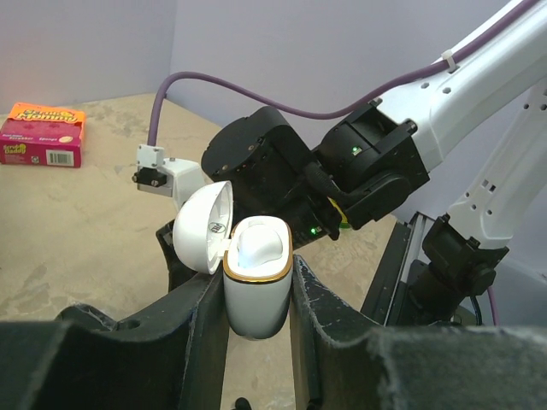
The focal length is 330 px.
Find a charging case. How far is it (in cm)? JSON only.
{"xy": [255, 256], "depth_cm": 10.3}
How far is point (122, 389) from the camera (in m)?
0.046
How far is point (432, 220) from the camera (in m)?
0.735
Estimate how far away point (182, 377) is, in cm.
6.4
